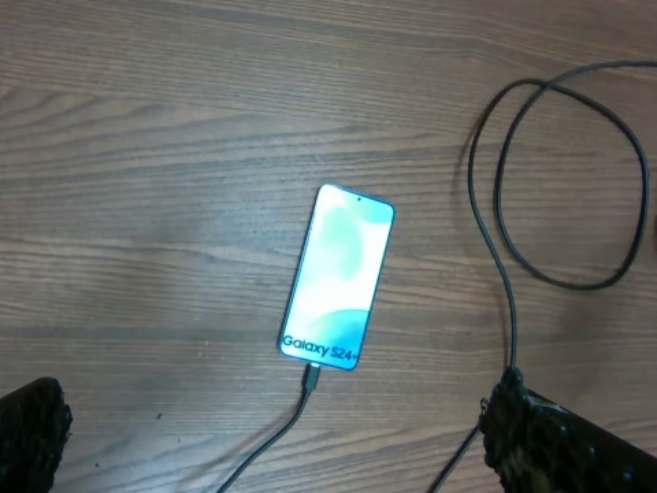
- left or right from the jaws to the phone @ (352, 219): right
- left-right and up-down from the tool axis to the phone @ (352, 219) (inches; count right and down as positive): (2.4, 3.3)
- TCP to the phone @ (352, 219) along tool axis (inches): 12.0
